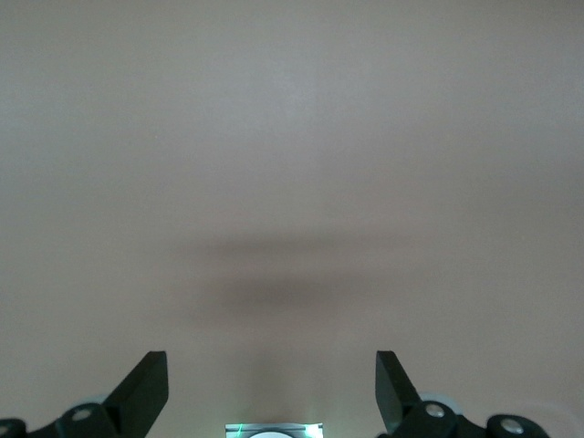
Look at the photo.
camera depth of pixel x=296, y=328:
0.656 m
depth reading for pixel x=237, y=167:
0.598 m
which farther pixel x=385, y=127 vs pixel x=490, y=408:
Pixel x=490, y=408
